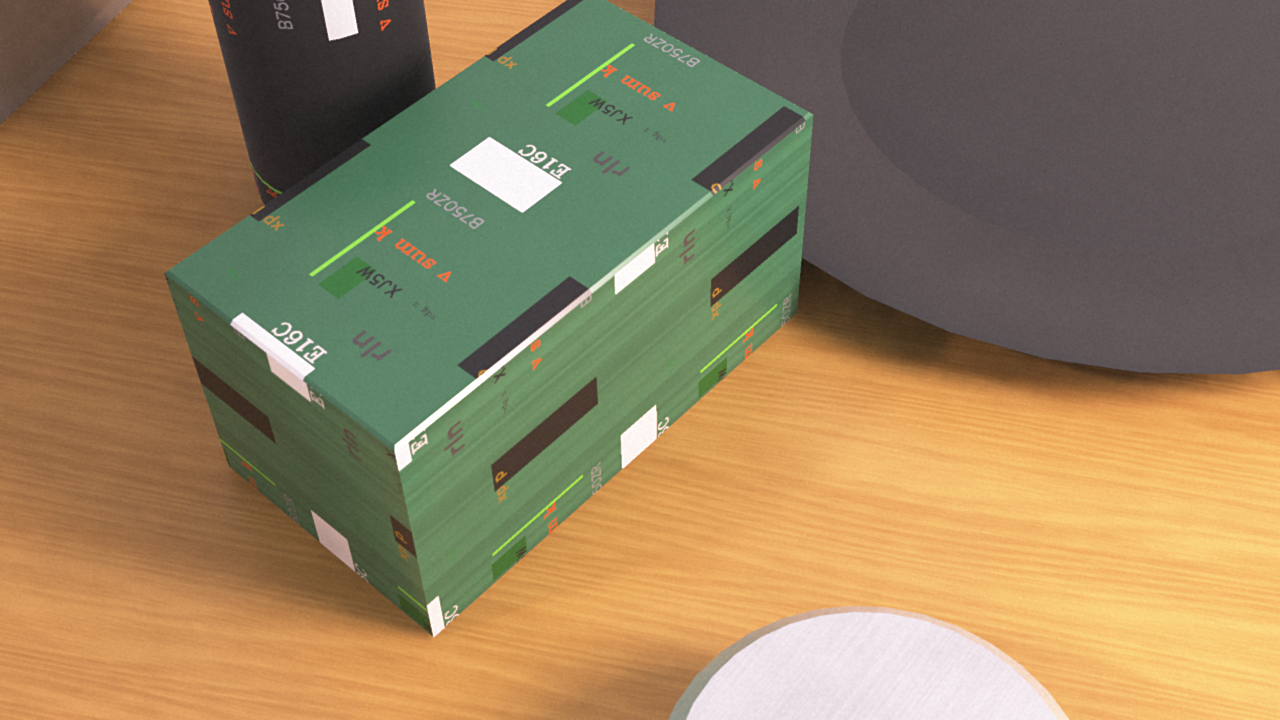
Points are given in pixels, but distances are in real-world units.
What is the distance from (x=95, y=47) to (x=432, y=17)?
104 mm

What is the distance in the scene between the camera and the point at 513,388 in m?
0.34

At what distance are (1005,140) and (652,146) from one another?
14.0cm

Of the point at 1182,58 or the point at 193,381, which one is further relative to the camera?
the point at 1182,58

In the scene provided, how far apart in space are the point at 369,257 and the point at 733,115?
91 millimetres

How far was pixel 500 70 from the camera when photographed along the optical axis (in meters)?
0.40

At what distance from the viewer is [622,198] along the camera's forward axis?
0.37 meters

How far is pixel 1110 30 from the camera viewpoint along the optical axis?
1.656ft

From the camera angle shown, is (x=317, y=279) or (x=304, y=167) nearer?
(x=317, y=279)

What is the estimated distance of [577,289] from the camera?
348mm

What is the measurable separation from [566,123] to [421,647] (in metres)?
0.12

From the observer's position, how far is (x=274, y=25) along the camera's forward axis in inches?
15.69

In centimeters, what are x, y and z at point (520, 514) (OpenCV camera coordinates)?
(-2.7, 3.5, 37.5)

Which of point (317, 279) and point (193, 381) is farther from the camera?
point (193, 381)

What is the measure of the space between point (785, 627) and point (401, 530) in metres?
0.08

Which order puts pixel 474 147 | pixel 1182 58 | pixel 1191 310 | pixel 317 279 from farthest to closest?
pixel 1182 58 → pixel 1191 310 → pixel 474 147 → pixel 317 279

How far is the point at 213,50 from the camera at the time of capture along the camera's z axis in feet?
1.68

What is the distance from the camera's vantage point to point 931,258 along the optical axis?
43.2 cm

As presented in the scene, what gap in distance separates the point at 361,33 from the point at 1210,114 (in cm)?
24.3

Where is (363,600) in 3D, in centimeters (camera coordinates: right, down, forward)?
(-6.3, 5.5, 38.2)

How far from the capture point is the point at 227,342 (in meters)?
0.35

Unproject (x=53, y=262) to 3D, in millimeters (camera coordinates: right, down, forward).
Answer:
(-160, -27, 453)

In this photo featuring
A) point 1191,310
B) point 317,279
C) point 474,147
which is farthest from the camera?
point 1191,310
